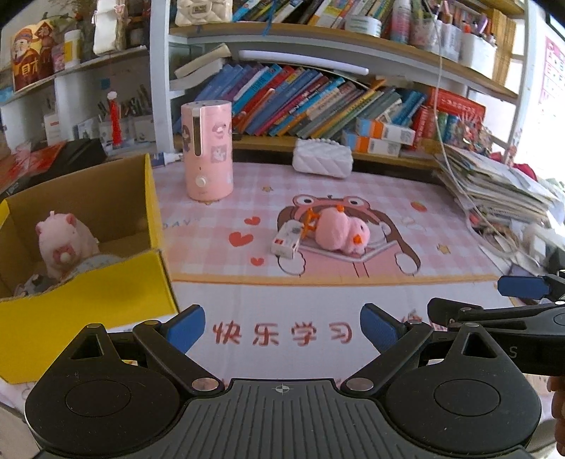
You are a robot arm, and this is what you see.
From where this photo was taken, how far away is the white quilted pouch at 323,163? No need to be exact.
Close to 51 cm.

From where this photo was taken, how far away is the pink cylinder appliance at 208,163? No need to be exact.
Close to 39 cm.

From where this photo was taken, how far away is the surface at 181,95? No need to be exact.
Close to 56 cm.

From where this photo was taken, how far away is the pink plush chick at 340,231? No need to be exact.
Close to 32 cm.

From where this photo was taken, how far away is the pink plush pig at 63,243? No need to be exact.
Close to 21 cm.

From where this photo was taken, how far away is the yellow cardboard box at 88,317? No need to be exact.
Close to 15 cm.

